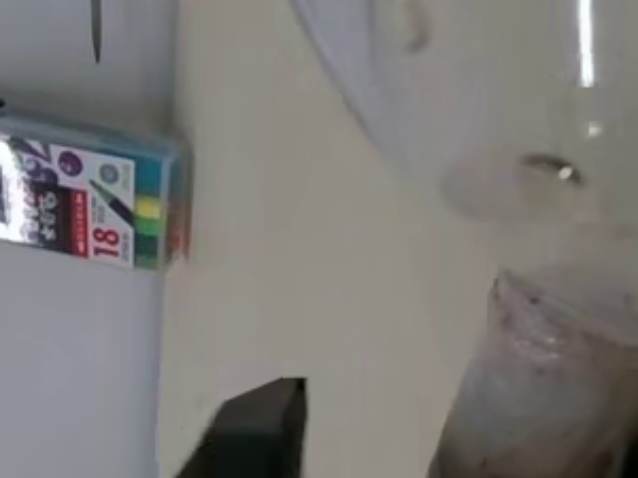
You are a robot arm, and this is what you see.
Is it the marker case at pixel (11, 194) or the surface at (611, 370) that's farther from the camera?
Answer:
marker case at pixel (11, 194)
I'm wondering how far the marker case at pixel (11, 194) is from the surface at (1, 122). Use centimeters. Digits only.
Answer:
4.1
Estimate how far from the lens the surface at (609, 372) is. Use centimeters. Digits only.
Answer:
6.6
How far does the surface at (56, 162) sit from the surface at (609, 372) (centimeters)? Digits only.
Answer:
43.7
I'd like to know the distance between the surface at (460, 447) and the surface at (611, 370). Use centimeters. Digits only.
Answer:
1.8
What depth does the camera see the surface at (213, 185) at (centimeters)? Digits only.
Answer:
42.3
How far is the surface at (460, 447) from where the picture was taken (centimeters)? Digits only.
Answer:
7.8
